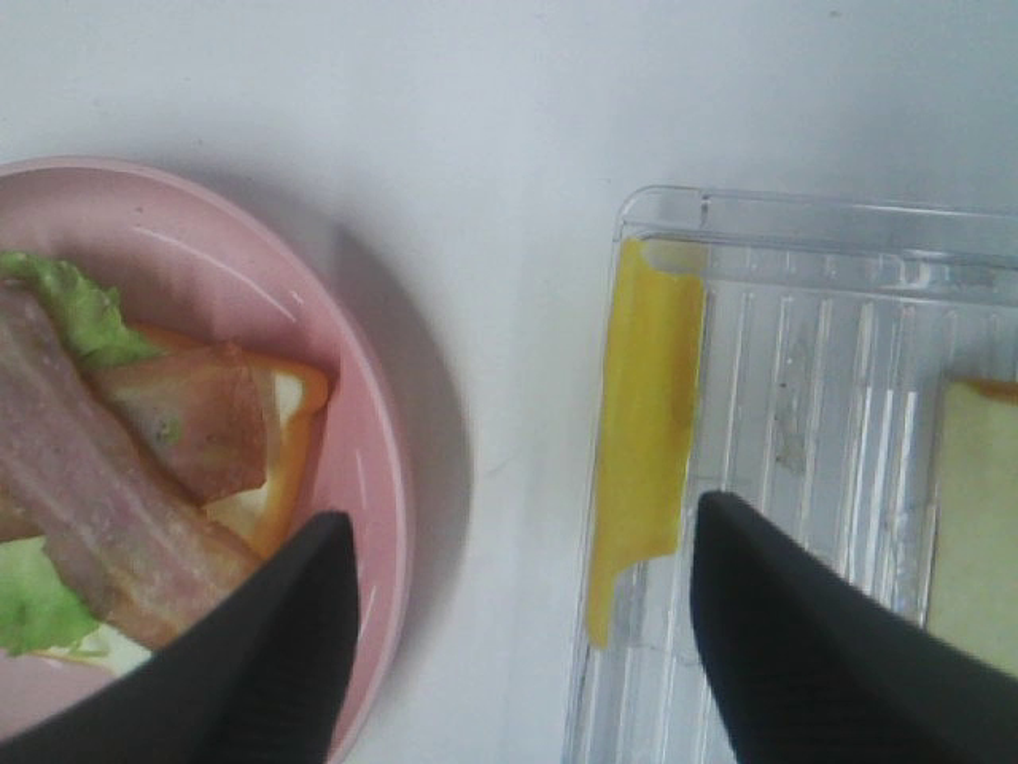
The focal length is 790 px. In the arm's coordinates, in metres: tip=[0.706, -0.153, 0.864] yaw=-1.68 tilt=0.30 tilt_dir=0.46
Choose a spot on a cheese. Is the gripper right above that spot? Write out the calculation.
Cheese: at (644, 413)
Where the gripper would land: (567, 412)
Gap right in the picture ≈ 0.023 m
Gap up in the picture ≈ 0.004 m
Picture right, in the arm's axes = (cos(yaw), sin(yaw)) = (cos(-1.68), sin(-1.68)) = (-0.109, -0.994)
Picture up, in the arm's axes = (-sin(yaw), cos(yaw)) = (0.994, -0.109)
Move = gap right × picture right + gap up × picture up = 0.023 × (-0.109, -0.994) + 0.004 × (0.994, -0.109) = (0.001, -0.023) m
Target = tip + move = (0.706, -0.153) + (0.001, -0.023) = (0.707, -0.176) m
Length of the move = √(0.001² + (-0.023)²) = 0.023 m
Lined up (within 0.02 m)? 0.023 ≥ 0.02, so no
